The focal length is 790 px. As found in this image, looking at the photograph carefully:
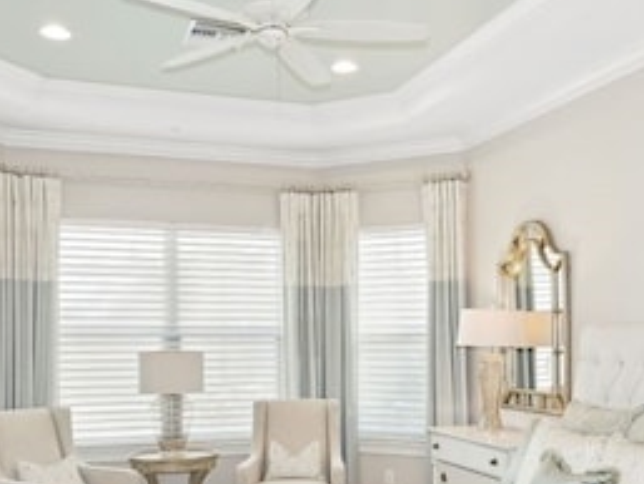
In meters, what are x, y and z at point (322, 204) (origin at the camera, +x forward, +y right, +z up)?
(6.32, 0.00, 0.27)

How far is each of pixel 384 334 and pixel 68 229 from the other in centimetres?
249

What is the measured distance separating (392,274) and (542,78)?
201 cm

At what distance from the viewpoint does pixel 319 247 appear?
6299 millimetres

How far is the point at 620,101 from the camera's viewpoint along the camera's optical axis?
14.4ft

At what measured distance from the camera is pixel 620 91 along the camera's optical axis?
4.38m

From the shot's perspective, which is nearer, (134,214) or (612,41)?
(612,41)

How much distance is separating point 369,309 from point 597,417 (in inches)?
106

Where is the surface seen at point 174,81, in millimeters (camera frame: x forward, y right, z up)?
(5372, -967, 1028)

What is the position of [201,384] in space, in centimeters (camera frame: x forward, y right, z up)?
(531, -82, -98)

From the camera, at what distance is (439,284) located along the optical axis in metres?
5.82

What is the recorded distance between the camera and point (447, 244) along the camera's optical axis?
5.84 m

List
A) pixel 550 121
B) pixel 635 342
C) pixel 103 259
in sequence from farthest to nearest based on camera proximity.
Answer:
pixel 103 259
pixel 550 121
pixel 635 342

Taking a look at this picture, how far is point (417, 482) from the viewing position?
5894 mm

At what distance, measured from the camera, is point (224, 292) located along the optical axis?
20.5 feet

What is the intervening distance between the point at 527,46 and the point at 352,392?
2931mm

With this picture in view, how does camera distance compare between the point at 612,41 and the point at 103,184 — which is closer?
the point at 612,41

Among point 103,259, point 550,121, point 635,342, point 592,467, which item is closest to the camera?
point 592,467

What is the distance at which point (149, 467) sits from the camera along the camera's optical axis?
16.4ft

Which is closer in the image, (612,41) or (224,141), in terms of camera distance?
(612,41)

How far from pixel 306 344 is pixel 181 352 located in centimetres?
120

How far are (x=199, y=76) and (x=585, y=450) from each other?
342cm

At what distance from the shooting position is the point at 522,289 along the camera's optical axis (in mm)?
5140
